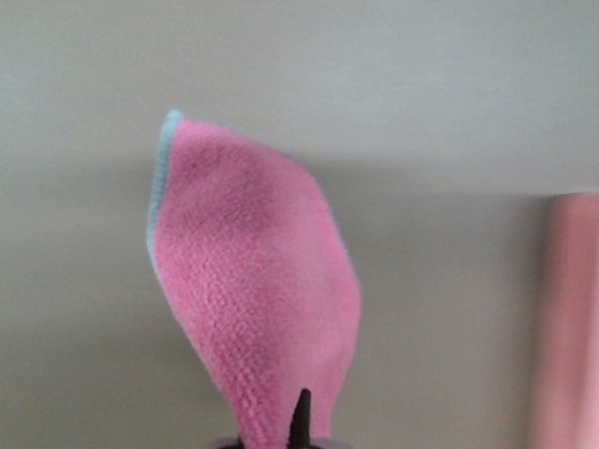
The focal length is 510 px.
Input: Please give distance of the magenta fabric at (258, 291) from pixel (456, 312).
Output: About 11.7in
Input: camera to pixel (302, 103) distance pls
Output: About 14.8in
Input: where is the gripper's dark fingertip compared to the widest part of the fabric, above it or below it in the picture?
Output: the dark fingertip is below the widest part of the fabric.
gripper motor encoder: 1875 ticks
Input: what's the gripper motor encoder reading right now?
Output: the gripper motor encoder reads 1875 ticks.
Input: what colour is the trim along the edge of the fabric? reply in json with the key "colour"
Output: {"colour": "light blue"}
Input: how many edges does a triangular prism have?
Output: a triangular prism has nine edges.
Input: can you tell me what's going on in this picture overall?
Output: a fuzzy pink cloth is pinched in the gripper at the bottom of the view, with a plain grey surface behind it. a blurry, smooth pinkish object sticks into view at the right edge.
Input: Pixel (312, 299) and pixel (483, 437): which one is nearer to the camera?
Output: Pixel (312, 299)
